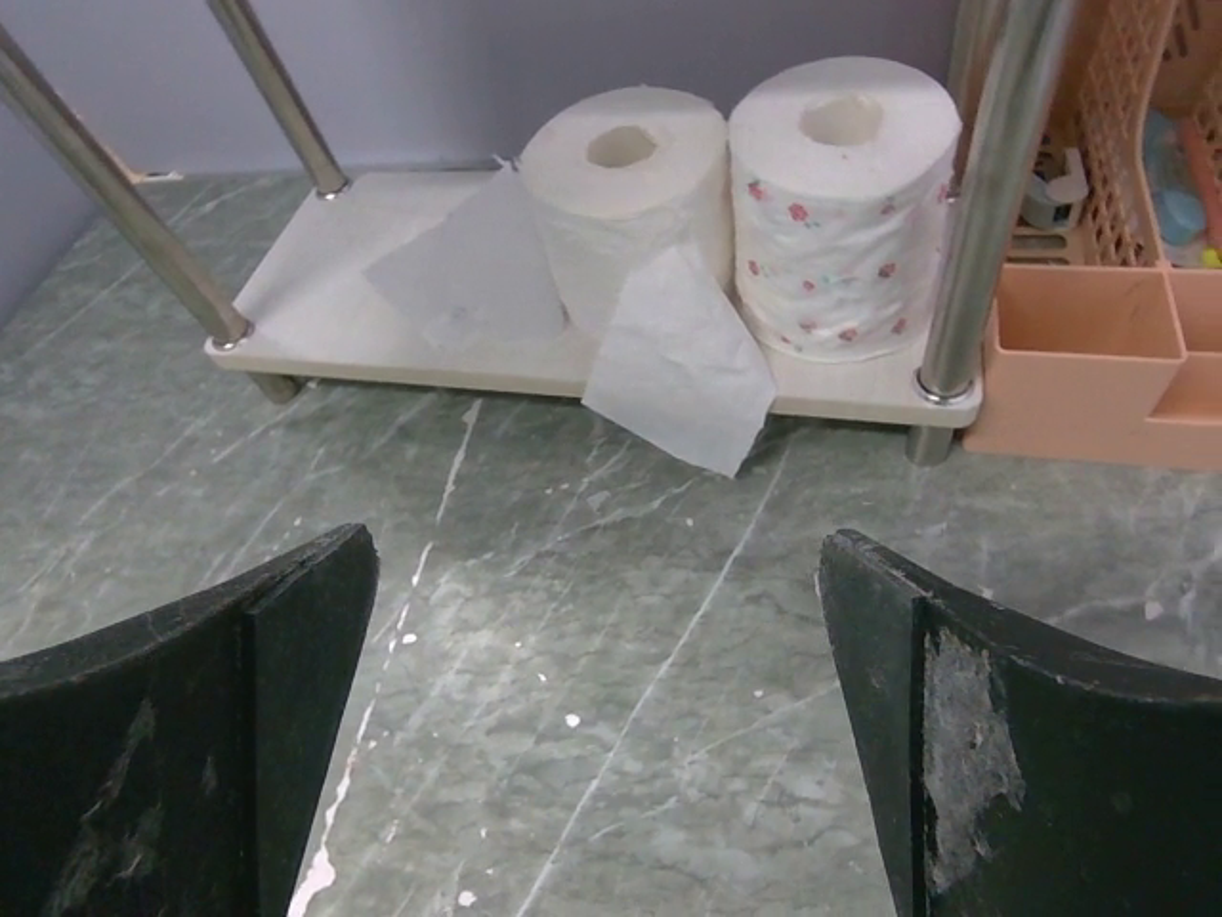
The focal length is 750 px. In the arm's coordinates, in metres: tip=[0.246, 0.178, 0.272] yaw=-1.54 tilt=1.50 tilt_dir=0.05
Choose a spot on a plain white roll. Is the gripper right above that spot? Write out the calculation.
Plain white roll: at (625, 172)
Spot straight below the gripper: (731, 799)
Gap right in the image ~ -0.018 m
Gap up in the image ~ 0.263 m
Image right, in the arm's axes = (cos(yaw), sin(yaw)) = (cos(-1.54), sin(-1.54)) = (0.031, -1.000)
Image up, in the arm's axes = (-sin(yaw), cos(yaw)) = (1.000, 0.031)
Move = gap right * image right + gap up * image up = -0.018 * (0.031, -1.000) + 0.263 * (1.000, 0.031) = (0.262, 0.026) m
New position = tip + move = (0.246, 0.178) + (0.262, 0.026) = (0.508, 0.204) m
Distance to move = sqrt(0.262**2 + 0.026**2) = 0.263 m
Lined up (within 0.02 m)? 0.263 >= 0.02, so no
